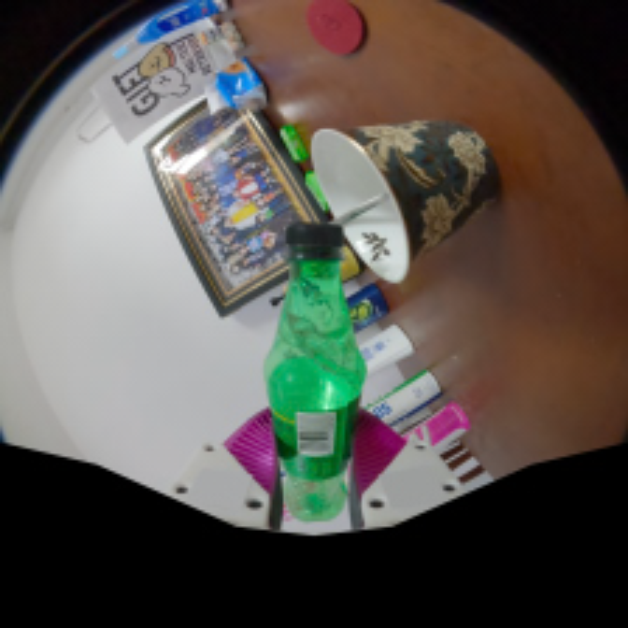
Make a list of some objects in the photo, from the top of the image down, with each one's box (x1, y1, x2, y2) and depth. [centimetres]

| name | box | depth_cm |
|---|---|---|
| framed group photo | [146, 104, 325, 317] | 52.3 |
| dark blue can | [348, 283, 390, 331] | 48.7 |
| pink box | [404, 401, 471, 446] | 34.1 |

